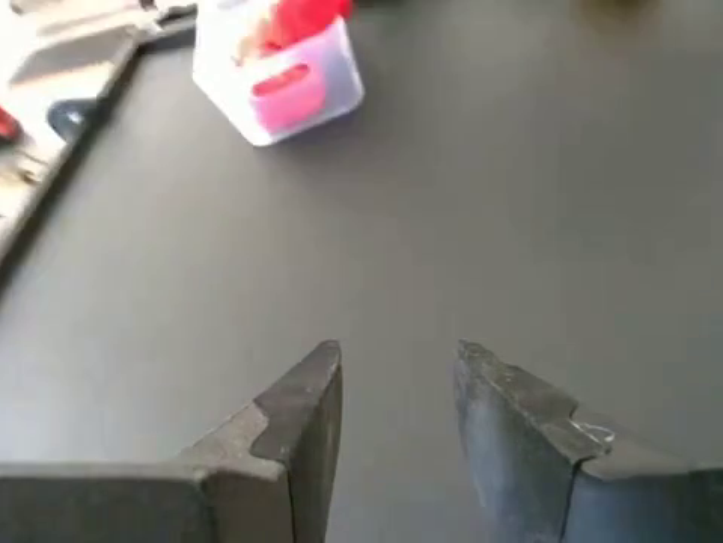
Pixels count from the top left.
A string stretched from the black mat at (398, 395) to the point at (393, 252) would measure 10.9 cm.
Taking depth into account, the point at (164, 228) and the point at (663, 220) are 40.5 cm apart.
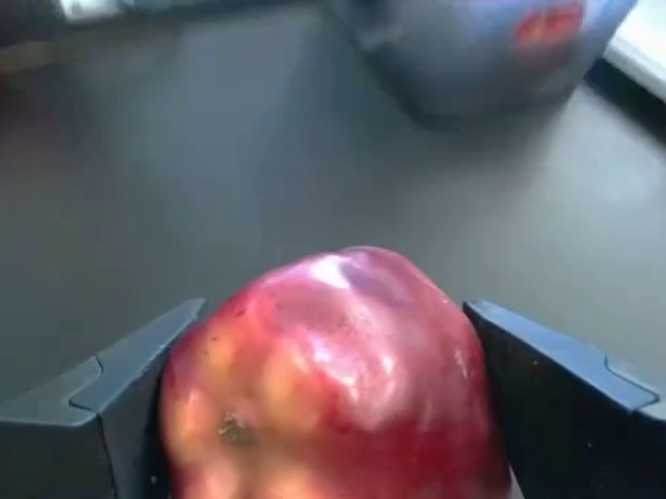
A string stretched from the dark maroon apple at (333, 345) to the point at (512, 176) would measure 23.3 cm.
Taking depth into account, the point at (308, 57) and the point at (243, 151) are 12.0 cm apart.
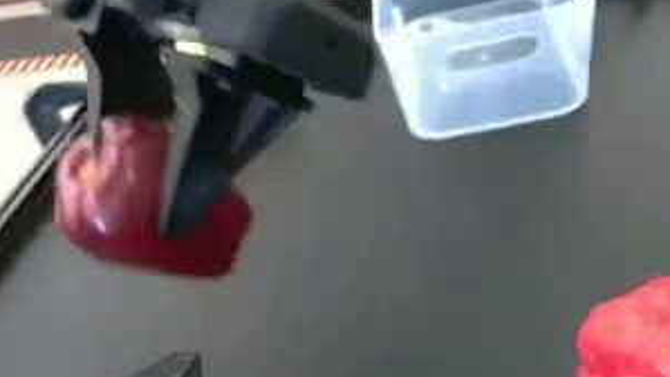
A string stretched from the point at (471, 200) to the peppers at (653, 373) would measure 19.5 cm.
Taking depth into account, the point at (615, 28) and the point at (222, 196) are 37.3 cm apart.
